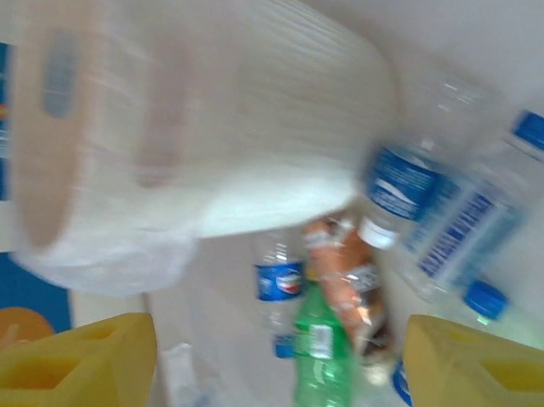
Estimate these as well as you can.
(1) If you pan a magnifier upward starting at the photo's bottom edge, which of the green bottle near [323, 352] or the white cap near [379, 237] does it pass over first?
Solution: The green bottle.
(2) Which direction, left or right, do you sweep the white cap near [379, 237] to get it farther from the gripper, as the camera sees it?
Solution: Right.
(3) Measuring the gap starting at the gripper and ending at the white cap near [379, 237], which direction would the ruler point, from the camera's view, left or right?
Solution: Right.
